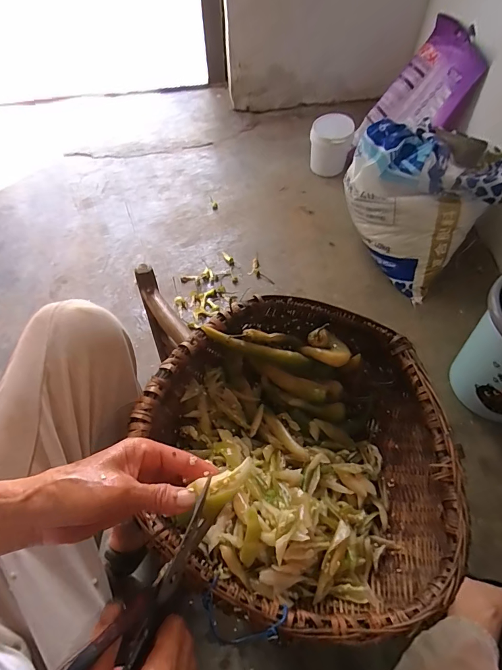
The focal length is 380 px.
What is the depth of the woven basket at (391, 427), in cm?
44.8
